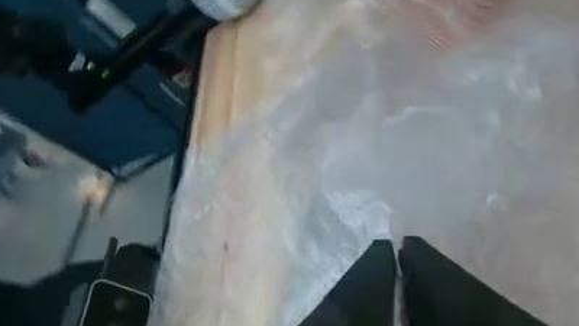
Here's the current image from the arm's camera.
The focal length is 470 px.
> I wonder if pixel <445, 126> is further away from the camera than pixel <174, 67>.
No
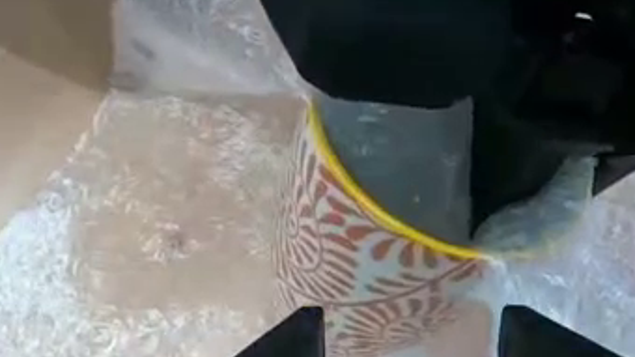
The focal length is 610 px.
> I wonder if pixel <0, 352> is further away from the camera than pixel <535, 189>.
Yes
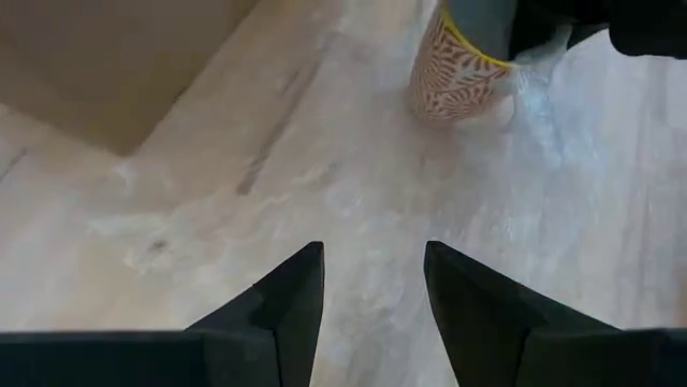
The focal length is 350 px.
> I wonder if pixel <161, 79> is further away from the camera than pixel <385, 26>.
No
